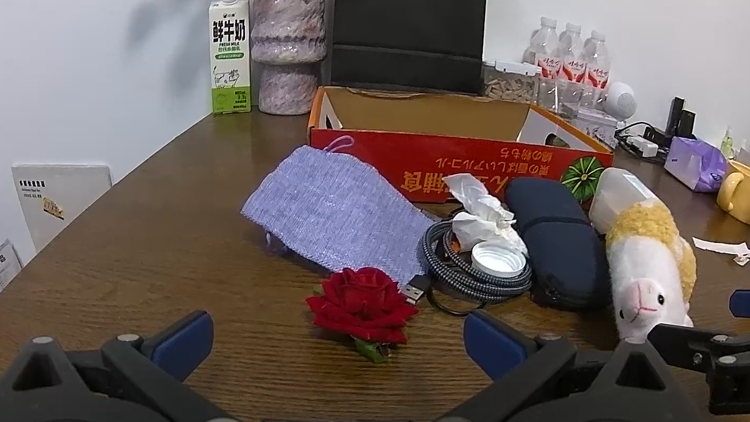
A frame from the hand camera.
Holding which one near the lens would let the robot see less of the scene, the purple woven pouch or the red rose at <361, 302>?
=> the purple woven pouch
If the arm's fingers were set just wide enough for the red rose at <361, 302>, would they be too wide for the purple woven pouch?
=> no
